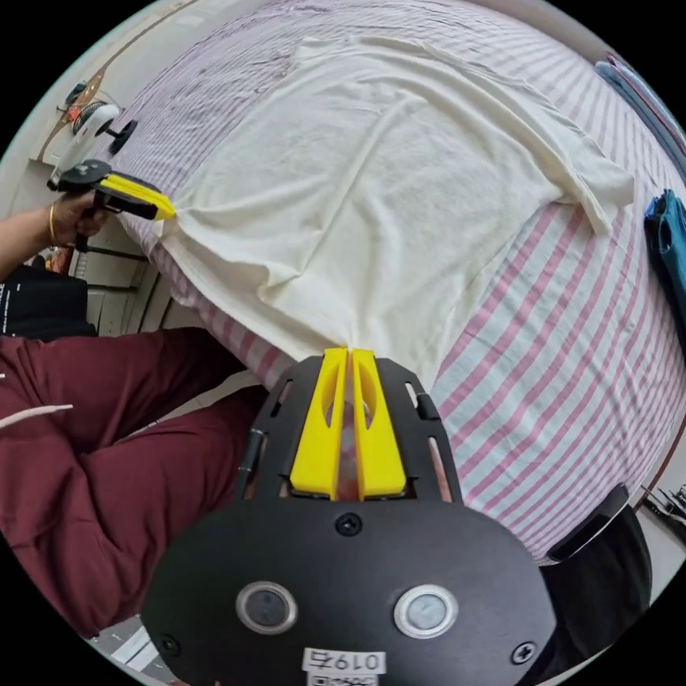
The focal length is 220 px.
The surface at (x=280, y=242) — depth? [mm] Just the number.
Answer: 209
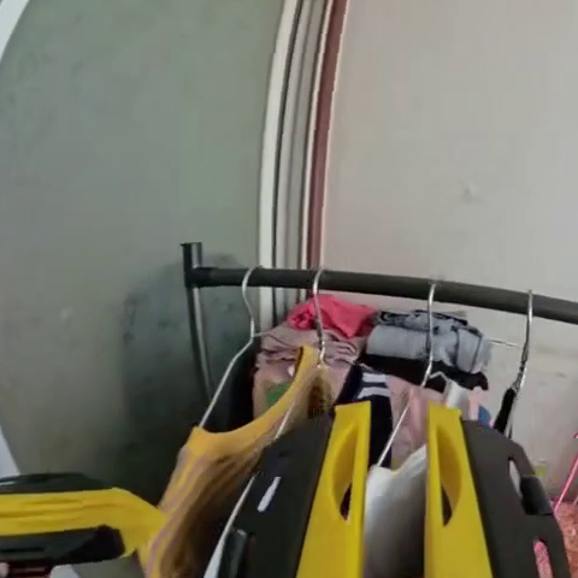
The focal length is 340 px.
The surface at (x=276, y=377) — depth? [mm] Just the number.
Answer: 712
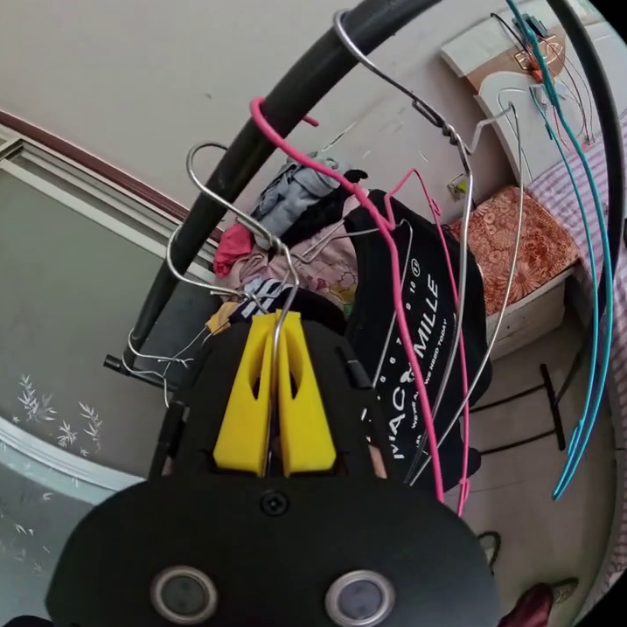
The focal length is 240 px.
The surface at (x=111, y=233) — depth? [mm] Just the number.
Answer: 665
